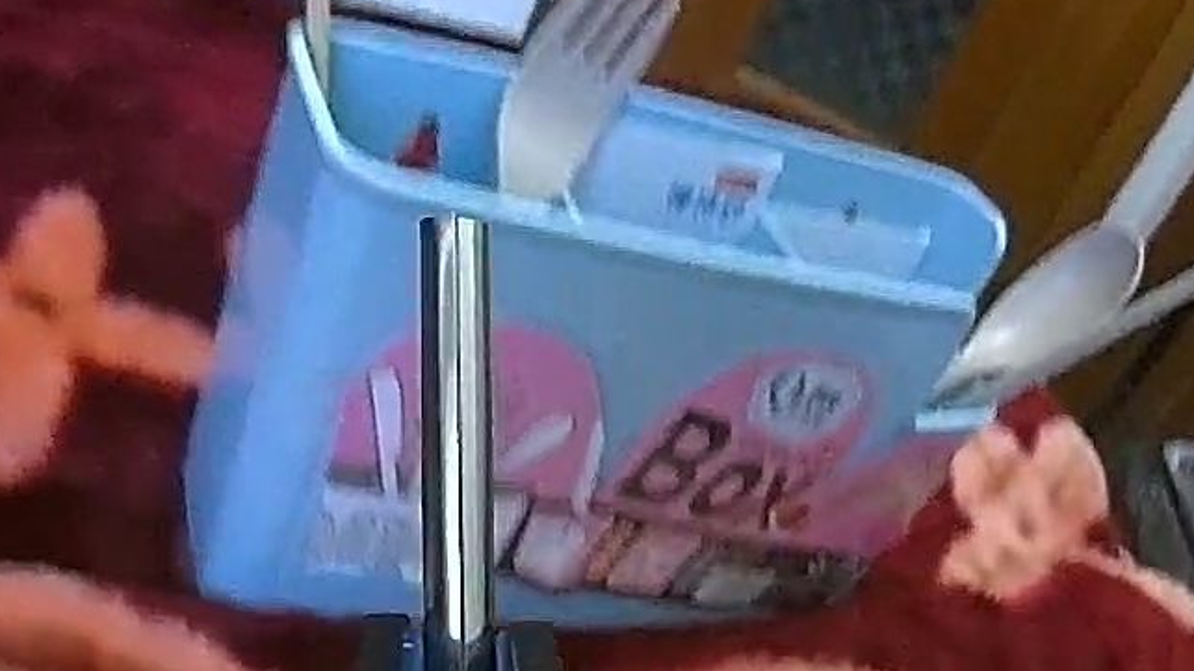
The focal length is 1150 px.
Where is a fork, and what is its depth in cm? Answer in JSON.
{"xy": [591, 49], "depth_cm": 23.7}
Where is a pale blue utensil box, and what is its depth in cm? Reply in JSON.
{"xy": [715, 426], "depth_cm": 23.3}
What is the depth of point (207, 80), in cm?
40.0
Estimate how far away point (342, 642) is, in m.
0.24
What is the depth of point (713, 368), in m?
0.22
